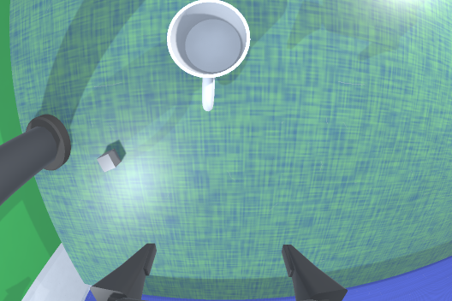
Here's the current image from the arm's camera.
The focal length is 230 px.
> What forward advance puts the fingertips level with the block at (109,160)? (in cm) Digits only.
16.5
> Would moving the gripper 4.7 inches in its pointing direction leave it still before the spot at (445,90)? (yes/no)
Yes.
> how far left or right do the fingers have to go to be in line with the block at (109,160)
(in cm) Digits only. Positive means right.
-15.1
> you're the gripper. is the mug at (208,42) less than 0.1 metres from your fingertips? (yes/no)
No.
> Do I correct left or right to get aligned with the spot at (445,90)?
right
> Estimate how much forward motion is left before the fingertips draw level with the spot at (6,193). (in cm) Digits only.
5.0
